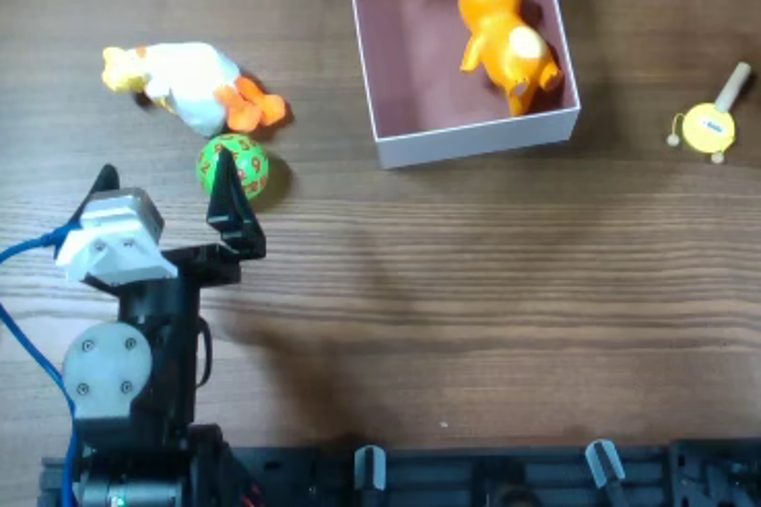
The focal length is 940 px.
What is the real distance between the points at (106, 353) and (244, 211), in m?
0.175
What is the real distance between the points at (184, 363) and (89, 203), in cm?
15.1
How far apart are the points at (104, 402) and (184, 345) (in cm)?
10.1
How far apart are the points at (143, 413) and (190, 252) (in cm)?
12.4
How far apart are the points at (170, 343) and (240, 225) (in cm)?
9.6
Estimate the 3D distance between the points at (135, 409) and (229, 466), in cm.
15.3
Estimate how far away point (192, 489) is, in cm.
63.2
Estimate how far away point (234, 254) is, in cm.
73.4
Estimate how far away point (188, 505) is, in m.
0.630
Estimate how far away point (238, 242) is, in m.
0.709
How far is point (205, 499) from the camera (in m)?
0.654
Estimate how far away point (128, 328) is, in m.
0.597
